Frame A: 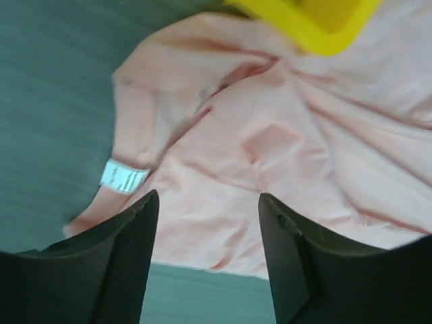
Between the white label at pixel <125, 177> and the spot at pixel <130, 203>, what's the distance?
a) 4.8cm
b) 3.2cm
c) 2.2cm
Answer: b) 3.2cm
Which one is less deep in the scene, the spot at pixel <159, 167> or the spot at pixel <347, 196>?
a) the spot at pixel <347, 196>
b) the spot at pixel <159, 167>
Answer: b) the spot at pixel <159, 167>
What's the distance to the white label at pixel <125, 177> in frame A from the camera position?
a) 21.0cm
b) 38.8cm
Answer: a) 21.0cm
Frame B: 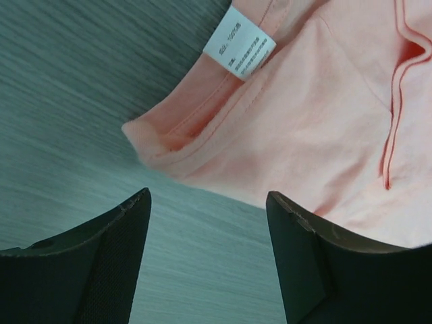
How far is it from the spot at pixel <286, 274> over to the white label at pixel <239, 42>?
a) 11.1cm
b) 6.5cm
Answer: a) 11.1cm
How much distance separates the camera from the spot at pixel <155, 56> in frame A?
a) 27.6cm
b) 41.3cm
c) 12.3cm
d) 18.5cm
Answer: d) 18.5cm
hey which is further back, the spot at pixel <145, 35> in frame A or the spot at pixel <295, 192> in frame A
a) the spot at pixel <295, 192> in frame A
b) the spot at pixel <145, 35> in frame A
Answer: a) the spot at pixel <295, 192> in frame A
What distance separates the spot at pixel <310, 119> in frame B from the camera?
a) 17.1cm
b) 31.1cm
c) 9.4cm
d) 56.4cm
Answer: a) 17.1cm
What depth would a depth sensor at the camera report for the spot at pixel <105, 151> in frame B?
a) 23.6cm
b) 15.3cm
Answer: b) 15.3cm
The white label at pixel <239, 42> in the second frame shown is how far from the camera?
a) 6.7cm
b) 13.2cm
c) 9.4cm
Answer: b) 13.2cm
